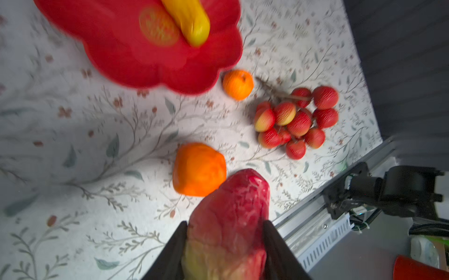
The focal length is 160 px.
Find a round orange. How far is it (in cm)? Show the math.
Position in the image: (200, 163)
Edges: (173, 167), (226, 171)
Size in the image = √((226 - 173)² + (171 - 167)²) = 53 px
Actual size ≈ 6.7 cm
Distance from the camera = focal length × actual size / size in the image = 160 × 6.7 / 53 = 20.2 cm
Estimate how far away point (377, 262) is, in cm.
42.9
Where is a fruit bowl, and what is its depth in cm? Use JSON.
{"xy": [138, 49], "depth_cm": 23.5}
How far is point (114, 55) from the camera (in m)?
0.20
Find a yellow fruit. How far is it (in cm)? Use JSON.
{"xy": [187, 12], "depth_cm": 23.4}
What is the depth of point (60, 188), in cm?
18.6
